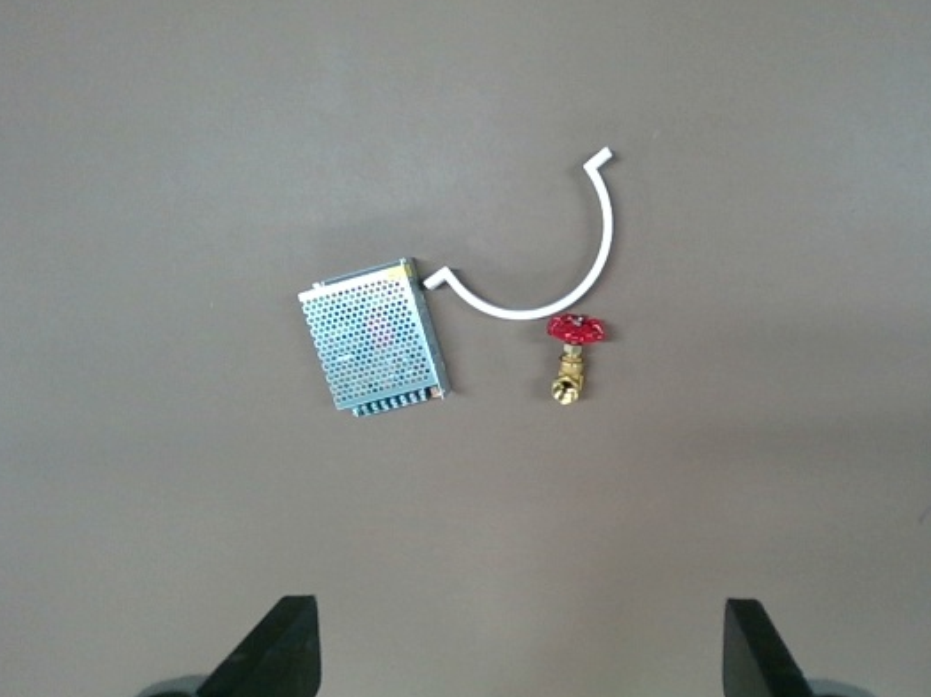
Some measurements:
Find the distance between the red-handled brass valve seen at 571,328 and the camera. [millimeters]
593 mm from the camera.

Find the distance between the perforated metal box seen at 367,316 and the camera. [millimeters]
599 mm from the camera.

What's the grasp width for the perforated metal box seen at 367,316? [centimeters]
About 10 cm across.

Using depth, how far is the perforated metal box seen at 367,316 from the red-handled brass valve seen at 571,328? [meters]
I'd say 0.18 m.

